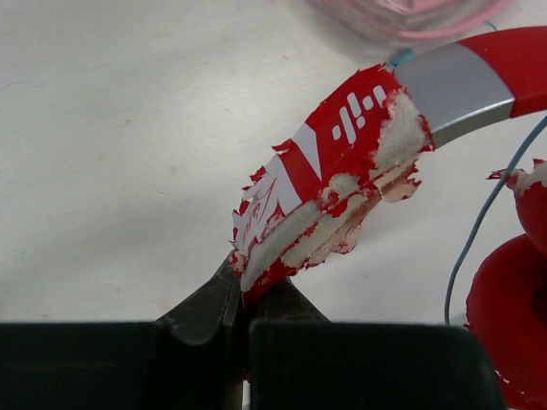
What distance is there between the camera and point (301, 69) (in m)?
0.279

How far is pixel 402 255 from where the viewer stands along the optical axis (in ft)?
1.036

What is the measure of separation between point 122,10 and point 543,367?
0.979 ft

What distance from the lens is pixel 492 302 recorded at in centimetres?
15.3

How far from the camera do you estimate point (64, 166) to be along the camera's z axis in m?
0.258

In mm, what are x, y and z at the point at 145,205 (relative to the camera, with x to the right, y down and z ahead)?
(-93, 0, 272)

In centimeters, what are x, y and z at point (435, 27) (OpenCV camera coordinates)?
(11.3, -12.4, 26.5)

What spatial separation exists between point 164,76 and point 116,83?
33 mm

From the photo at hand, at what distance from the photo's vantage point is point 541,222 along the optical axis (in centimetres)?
12.5

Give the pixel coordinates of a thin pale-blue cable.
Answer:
(483, 212)

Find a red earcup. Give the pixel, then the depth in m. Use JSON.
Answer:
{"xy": [527, 319], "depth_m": 0.143}

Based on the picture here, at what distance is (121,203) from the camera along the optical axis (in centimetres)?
26.8

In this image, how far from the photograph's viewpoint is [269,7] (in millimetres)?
268

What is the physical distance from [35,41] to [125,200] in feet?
0.382

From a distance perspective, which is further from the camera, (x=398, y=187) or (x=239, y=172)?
(x=239, y=172)

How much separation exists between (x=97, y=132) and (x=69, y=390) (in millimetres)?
259

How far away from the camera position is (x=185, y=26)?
0.853 ft
